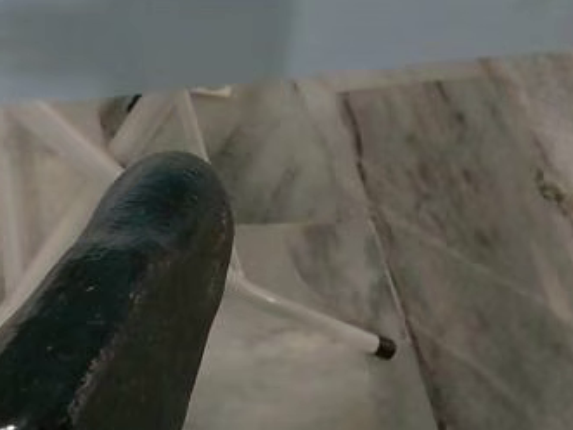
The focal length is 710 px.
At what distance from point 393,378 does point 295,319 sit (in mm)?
161

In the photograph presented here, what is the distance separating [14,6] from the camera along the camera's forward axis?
19.2cm

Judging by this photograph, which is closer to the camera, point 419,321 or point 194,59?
point 194,59

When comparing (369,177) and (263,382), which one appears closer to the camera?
(263,382)

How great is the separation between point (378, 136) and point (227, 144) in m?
0.243

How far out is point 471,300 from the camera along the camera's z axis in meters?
1.000

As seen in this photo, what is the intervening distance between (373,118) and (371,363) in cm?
41.8

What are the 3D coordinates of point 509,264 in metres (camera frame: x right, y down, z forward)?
(0.340, 0.077, 1.044)

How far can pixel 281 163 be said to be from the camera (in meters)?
1.068

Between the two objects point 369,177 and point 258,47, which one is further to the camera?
point 369,177

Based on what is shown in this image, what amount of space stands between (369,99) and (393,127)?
0.066 meters

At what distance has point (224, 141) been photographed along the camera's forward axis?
3.521 feet

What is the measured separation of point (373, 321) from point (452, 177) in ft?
0.972

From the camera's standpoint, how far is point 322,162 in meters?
1.084

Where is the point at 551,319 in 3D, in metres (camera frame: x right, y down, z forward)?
(0.391, 0.157, 1.007)

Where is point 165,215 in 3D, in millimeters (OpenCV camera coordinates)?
(-14, 0, 88)

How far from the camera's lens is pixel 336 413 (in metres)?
0.890

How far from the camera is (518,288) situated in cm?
102.4

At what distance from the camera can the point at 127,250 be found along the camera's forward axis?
77 mm

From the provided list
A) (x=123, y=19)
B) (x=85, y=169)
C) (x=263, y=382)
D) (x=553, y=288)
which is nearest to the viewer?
(x=123, y=19)

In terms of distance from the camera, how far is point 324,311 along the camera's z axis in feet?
3.136

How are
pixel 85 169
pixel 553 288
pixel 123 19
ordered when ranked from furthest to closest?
pixel 553 288 → pixel 85 169 → pixel 123 19

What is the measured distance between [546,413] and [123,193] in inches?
37.58
